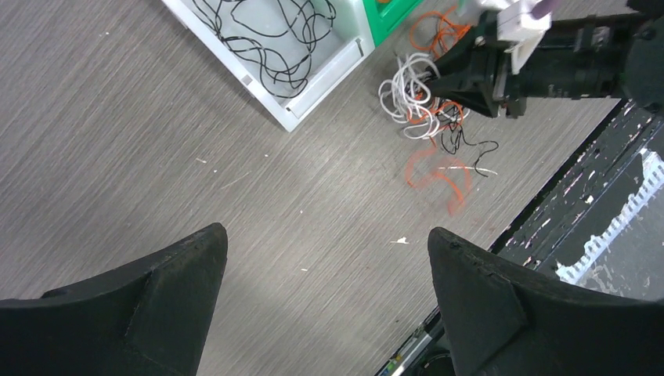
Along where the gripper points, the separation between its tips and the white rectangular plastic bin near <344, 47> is 22.4 cm.
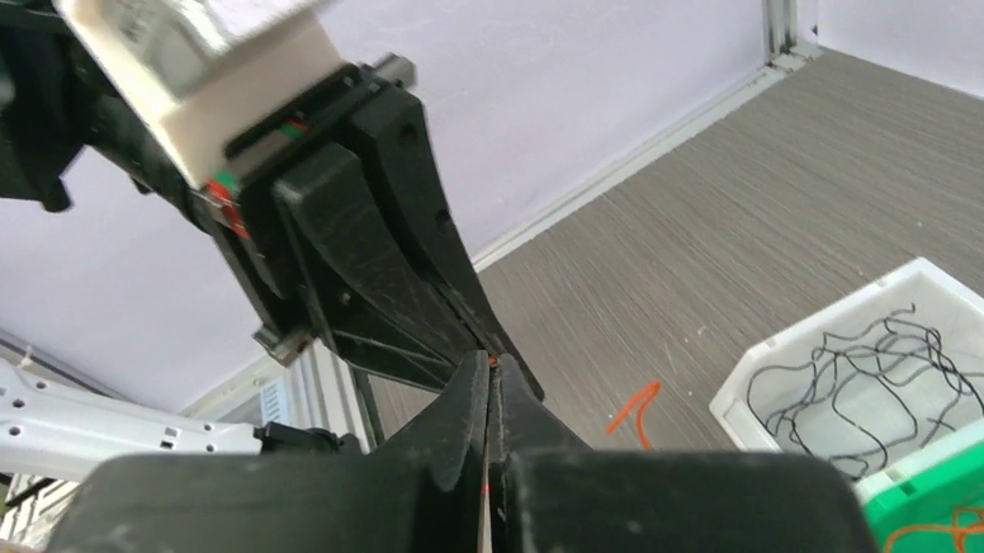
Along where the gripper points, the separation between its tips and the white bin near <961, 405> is 10.2 cm.
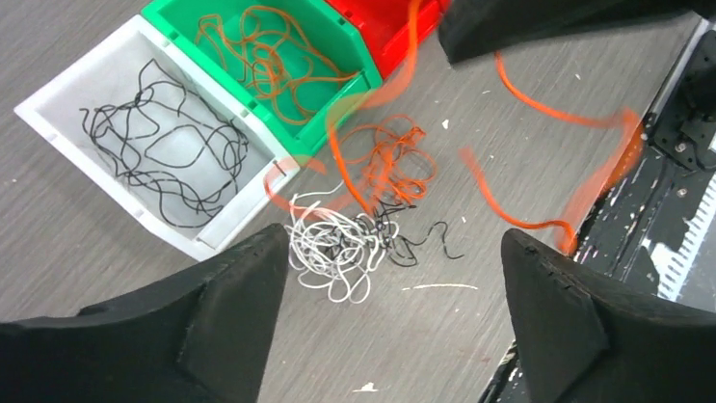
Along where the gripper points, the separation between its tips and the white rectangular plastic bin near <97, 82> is 20.3 cm.
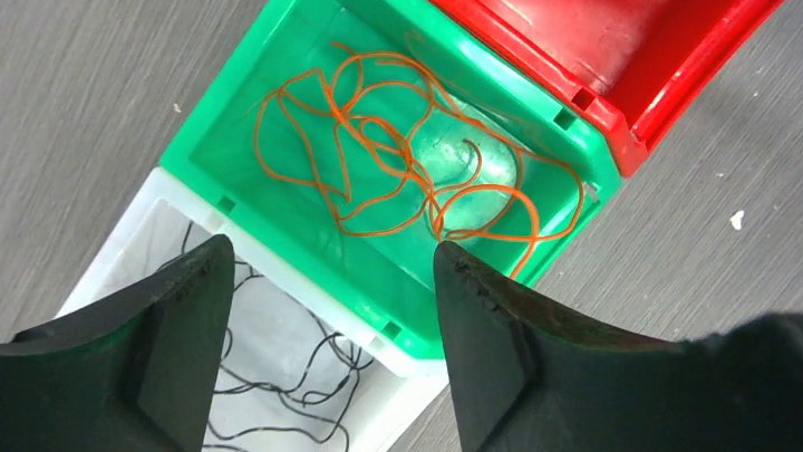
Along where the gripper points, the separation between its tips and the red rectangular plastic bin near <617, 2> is 15.3 cm.
